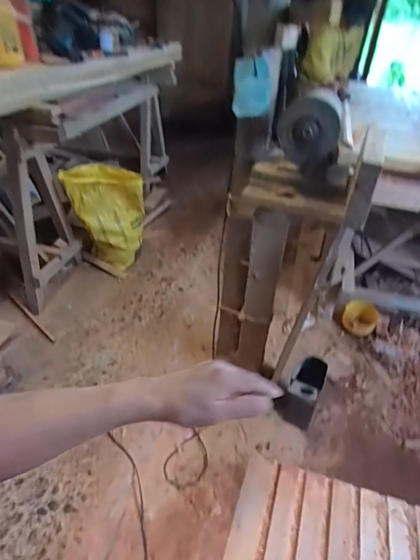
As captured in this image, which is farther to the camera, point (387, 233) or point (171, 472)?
point (387, 233)

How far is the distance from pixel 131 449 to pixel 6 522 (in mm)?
398

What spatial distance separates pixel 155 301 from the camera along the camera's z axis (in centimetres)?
187.7

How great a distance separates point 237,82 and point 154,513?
4.394ft

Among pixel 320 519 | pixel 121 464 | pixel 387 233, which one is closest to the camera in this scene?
pixel 320 519

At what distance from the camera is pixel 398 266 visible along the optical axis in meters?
2.108

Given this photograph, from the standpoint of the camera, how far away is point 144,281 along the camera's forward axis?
2.062m

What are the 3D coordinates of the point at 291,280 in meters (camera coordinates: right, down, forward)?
(0.514, 0.002, 2.380)

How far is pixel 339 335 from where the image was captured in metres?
1.978

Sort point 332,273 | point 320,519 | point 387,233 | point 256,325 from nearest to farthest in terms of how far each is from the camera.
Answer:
point 320,519 < point 256,325 < point 332,273 < point 387,233

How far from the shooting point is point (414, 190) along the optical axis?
1.349 meters

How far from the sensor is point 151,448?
135.2 cm

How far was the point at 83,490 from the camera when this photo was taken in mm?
1170

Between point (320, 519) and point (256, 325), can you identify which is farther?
point (256, 325)

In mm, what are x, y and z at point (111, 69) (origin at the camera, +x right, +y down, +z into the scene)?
(-501, -1071, 1919)

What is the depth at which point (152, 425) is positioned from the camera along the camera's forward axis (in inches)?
55.17

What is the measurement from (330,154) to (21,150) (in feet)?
3.841

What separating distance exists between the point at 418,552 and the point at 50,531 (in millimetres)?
1039

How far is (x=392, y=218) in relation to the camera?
219.5 cm

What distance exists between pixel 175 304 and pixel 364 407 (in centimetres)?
96.4

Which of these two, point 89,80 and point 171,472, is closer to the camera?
point 171,472

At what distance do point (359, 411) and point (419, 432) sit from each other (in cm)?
22.8

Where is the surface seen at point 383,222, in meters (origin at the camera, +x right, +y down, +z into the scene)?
(1.023, -0.337, 2.220)
